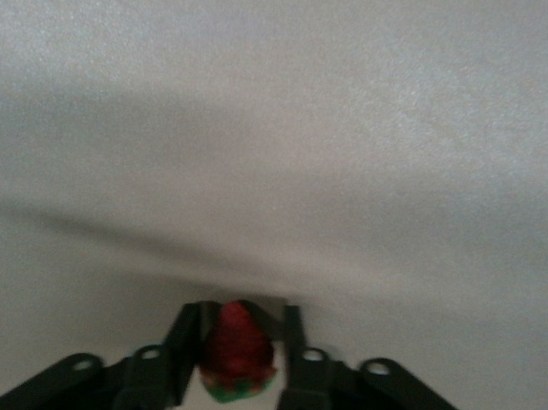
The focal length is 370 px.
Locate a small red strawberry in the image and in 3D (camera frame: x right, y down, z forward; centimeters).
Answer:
[235, 350], at (-1.5, 5.5, 14.1)

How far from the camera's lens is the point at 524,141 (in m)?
0.145

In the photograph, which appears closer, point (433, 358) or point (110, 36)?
point (110, 36)

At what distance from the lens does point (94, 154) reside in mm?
140

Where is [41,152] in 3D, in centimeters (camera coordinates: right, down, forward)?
(-9.0, -2.0, 13.9)

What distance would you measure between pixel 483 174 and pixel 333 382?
10.0 centimetres

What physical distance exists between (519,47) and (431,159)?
2.00 inches

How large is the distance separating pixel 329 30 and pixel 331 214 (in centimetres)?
6.9

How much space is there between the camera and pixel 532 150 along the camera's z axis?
0.146m

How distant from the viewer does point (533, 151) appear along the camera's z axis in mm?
146

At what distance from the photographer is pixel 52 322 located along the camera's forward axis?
0.509ft

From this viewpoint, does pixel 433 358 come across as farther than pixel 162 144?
Yes

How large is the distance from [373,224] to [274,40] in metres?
0.081

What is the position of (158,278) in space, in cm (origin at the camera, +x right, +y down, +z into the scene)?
(-4.8, 3.1, 15.2)

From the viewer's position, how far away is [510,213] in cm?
15.2

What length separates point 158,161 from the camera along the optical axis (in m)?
0.142

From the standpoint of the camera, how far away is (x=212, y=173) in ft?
0.471
